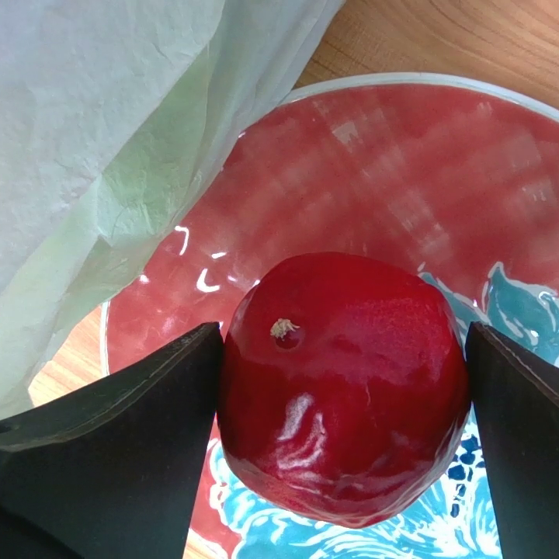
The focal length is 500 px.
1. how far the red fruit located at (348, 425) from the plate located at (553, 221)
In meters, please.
Best guess: 0.089 meters.
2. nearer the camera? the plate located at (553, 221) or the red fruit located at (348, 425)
That's the red fruit.
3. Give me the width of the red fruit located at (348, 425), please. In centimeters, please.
The red fruit located at (348, 425): about 6.6 centimeters.
